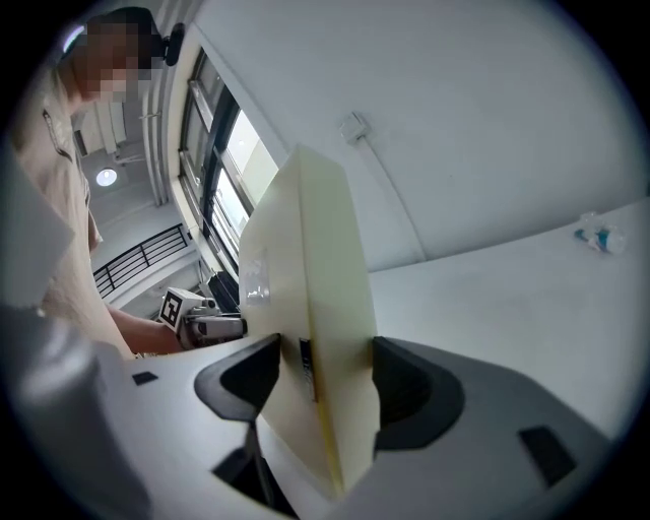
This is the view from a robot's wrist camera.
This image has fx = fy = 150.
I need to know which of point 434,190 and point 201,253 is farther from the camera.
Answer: point 201,253
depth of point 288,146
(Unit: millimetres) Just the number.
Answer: 574
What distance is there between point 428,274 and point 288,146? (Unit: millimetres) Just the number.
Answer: 728
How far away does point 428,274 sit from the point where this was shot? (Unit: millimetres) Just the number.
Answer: 380
